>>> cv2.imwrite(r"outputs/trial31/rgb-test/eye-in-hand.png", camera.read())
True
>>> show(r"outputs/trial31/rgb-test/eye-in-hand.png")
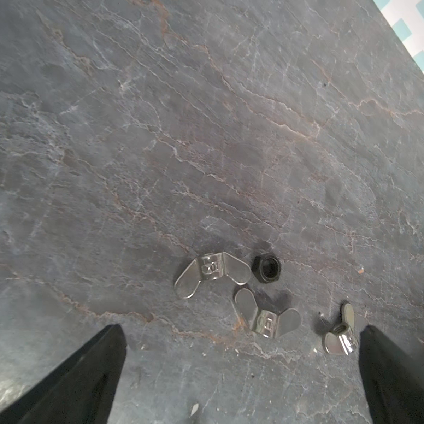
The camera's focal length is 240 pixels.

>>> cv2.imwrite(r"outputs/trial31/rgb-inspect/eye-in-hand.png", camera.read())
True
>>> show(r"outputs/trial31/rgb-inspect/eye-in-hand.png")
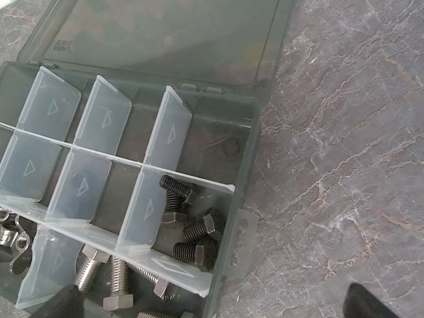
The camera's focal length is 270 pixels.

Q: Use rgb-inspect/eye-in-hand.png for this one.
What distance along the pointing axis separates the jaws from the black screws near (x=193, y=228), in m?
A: 0.11 m
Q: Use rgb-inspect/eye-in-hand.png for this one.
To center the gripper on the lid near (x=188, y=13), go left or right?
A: left
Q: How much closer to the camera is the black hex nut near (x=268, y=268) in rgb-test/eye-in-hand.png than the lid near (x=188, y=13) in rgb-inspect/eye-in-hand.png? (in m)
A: 0.11 m
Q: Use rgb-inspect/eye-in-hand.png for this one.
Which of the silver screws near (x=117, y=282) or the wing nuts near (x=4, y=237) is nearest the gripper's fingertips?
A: the silver screws
